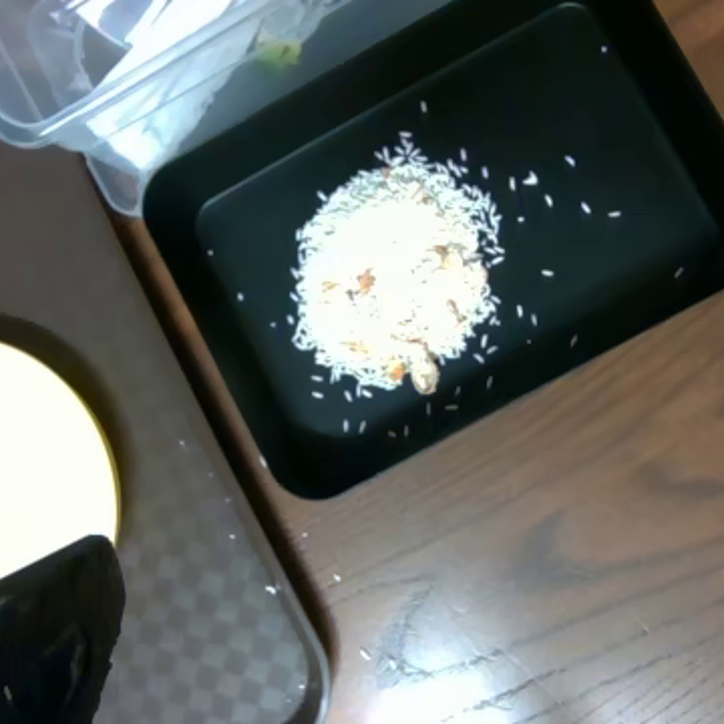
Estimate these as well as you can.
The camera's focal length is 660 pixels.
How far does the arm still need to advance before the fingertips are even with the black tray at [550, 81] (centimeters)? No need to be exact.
about 31 centimeters
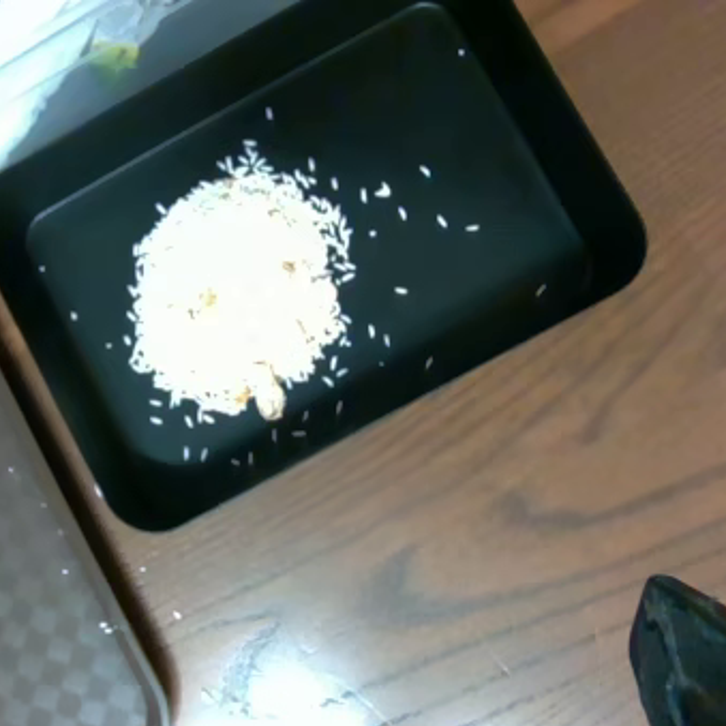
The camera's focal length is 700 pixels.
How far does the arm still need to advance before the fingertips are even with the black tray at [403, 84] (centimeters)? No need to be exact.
about 31 centimeters
